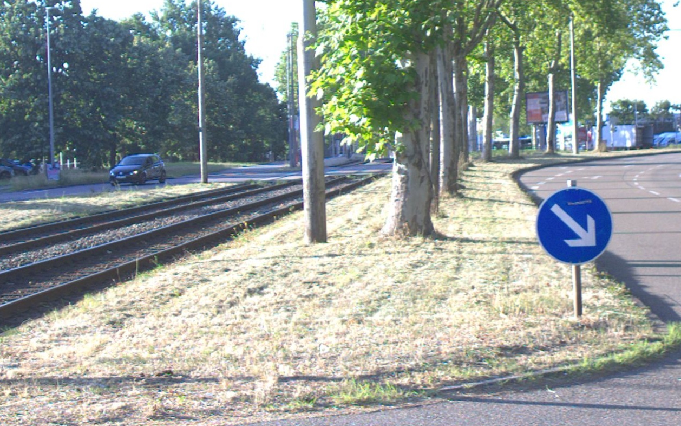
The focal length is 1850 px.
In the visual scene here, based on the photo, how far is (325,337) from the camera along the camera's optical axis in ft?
46.1

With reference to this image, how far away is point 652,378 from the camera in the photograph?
12.2 m

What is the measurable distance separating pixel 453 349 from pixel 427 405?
5.31 feet

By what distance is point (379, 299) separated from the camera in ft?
56.9

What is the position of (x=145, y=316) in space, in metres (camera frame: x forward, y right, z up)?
(16.83, -1.77, -0.93)

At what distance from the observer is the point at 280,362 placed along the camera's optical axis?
12.2 metres

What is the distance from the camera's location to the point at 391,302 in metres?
17.2

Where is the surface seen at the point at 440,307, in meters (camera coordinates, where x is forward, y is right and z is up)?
(16.92, 0.91, -0.85)

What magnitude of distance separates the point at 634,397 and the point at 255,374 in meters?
2.34

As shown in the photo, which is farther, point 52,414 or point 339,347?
point 339,347

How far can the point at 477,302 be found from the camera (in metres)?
17.1

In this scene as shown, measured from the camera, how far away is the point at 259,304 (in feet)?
57.3

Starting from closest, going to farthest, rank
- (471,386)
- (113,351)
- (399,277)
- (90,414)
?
1. (90,414)
2. (471,386)
3. (113,351)
4. (399,277)

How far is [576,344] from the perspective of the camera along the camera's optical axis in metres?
13.3

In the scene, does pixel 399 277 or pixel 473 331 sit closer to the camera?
pixel 473 331

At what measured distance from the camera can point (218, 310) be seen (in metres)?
17.0

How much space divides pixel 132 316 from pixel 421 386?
599cm

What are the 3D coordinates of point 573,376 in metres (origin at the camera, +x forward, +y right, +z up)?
(11.88, 1.48, -1.03)

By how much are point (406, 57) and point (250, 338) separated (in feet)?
36.0

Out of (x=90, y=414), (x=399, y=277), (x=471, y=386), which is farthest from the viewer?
(x=399, y=277)

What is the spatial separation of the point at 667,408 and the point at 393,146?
1457 cm

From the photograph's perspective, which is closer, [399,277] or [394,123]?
[399,277]

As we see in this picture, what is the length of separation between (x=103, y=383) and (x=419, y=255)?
11.3m
